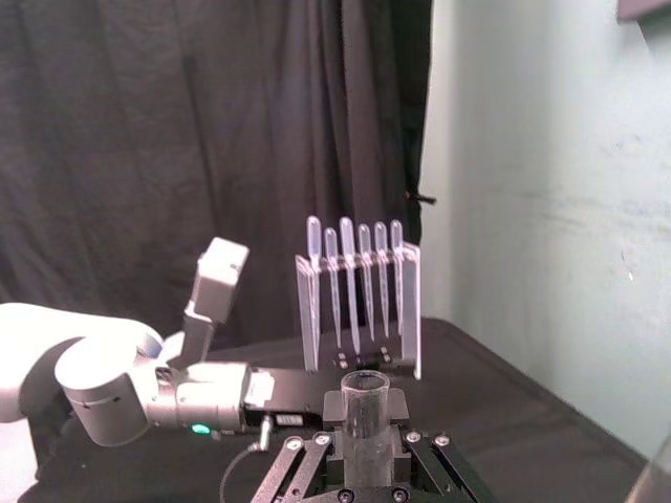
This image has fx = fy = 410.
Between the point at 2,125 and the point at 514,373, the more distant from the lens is the point at 2,125.
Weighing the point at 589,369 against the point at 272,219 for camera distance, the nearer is the point at 589,369.
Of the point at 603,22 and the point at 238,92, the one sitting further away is the point at 238,92.
